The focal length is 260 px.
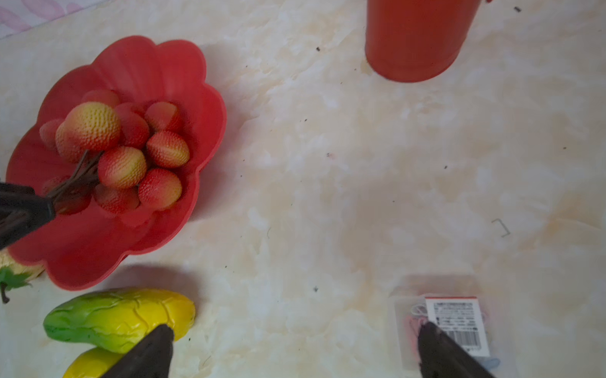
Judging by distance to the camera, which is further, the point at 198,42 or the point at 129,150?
the point at 198,42

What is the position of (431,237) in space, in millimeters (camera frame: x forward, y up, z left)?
(212, -37, -103)

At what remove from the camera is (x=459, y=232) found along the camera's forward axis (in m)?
0.21

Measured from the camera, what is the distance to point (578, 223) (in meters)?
0.20

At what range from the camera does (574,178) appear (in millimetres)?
205

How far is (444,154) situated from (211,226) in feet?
0.74

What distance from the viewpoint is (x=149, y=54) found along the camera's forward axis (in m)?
0.28

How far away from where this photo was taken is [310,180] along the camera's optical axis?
0.808 feet

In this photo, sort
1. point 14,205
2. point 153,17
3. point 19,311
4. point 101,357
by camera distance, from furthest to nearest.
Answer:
1. point 153,17
2. point 19,311
3. point 101,357
4. point 14,205

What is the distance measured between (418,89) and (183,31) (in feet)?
1.03

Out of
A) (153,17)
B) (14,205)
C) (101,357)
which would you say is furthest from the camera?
(153,17)

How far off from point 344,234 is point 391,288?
0.176 feet

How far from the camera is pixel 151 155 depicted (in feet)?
0.82

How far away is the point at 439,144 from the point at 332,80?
0.400 ft

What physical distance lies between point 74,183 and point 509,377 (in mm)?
362

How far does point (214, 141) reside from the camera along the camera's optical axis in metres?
0.23

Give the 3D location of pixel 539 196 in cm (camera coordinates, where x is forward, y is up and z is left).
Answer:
(20.6, -0.6, -18.2)

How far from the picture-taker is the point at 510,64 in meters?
0.24

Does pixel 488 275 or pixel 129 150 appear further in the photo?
pixel 129 150

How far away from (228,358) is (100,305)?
0.367ft

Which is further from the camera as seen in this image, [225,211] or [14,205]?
[225,211]

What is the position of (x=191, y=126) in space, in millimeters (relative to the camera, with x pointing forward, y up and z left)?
(286, 66, 126)

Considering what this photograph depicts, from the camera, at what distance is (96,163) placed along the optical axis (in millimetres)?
226
